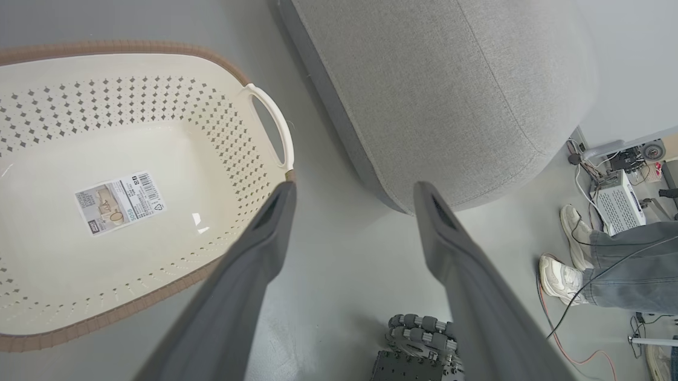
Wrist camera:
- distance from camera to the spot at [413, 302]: 534 mm
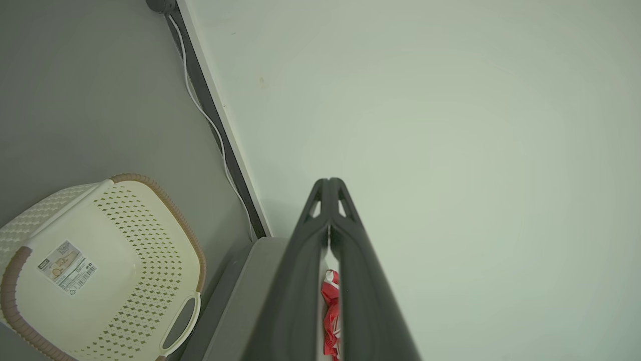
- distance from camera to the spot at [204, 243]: 625 mm
